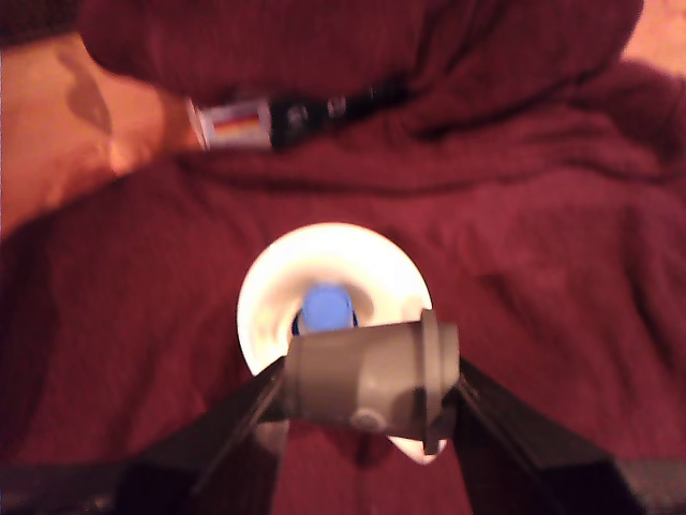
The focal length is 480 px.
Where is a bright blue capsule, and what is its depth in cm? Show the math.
Location: (324, 307)
Endpoints: (302, 309), (350, 303)
Span in pixels = sqrt((350 - 302)^2 + (309 - 303)^2) = 48 px
Actual span: about 2.4 cm
Depth = focal length * actual span / span in pixels = 480 * 2.4 / 48 = 24.0 cm
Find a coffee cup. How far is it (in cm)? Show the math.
Location: (269, 281)
Endpoints: (237, 314), (408, 257)
Span in pixels = sqrt((408 - 237)^2 + (314 - 257)^2) = 180 px
Actual span: about 7.9 cm
Depth = focal length * actual span / span in pixels = 480 * 7.9 / 180 = 21.1 cm
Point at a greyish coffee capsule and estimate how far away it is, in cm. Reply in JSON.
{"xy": [364, 376], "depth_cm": 11.5}
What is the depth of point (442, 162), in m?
0.32
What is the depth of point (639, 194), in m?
0.34
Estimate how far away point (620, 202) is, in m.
0.34
